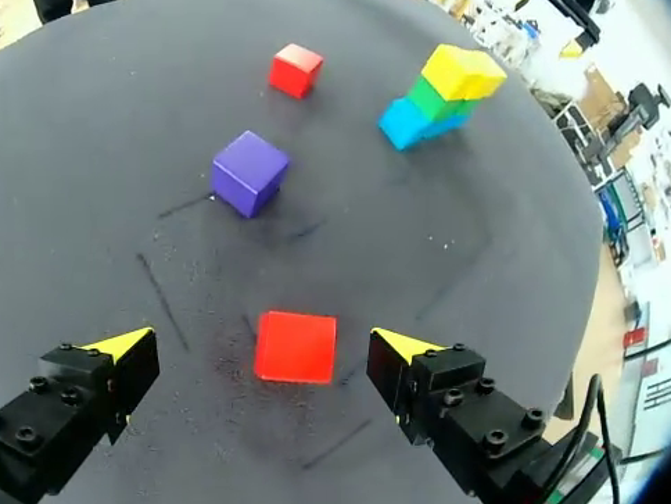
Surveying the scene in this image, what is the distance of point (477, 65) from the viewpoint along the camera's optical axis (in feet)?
0.542

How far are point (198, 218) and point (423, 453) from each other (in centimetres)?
20.1

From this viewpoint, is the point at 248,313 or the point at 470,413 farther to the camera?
the point at 248,313

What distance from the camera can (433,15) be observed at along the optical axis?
17.96 inches

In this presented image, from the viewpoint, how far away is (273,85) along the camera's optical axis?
20.2 centimetres

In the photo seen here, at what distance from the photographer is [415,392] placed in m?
0.077

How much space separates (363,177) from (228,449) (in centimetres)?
18.6

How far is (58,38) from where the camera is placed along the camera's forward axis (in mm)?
136

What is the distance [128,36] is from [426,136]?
30.0cm

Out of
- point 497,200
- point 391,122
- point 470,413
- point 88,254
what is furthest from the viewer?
point 497,200

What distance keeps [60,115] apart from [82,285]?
13.8cm

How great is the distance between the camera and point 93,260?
0.116m

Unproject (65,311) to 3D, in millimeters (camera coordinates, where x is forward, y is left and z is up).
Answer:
(101, 135, -35)

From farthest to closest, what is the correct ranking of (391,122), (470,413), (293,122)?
1. (391,122)
2. (293,122)
3. (470,413)

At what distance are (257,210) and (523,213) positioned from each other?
0.923ft

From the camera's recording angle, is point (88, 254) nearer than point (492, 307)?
Yes

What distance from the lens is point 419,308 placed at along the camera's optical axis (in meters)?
0.181

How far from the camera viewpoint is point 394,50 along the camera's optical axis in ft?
0.982

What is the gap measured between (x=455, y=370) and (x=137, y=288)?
142 mm

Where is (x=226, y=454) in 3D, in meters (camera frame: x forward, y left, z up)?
(0.113, 0.047, -0.103)

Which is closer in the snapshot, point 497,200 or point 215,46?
point 215,46

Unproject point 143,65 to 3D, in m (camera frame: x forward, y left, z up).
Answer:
(0.164, 0.149, 0.153)

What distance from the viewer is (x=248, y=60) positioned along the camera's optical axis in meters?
0.204
